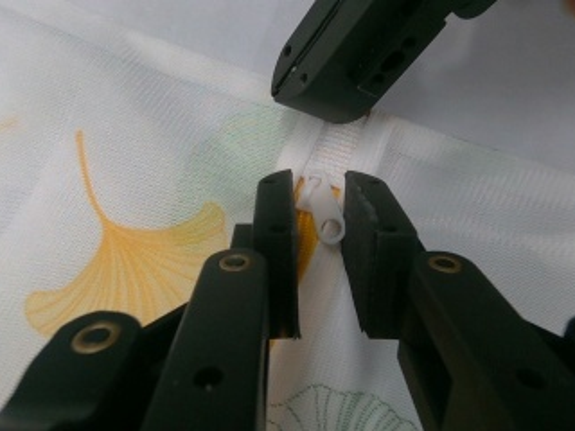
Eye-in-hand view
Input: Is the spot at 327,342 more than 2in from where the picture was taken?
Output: yes
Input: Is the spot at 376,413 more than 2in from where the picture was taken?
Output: yes
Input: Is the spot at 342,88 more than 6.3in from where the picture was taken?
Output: no
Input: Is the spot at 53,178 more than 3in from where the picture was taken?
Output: yes
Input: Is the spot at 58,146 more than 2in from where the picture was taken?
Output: yes
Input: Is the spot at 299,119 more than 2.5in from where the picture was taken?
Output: yes
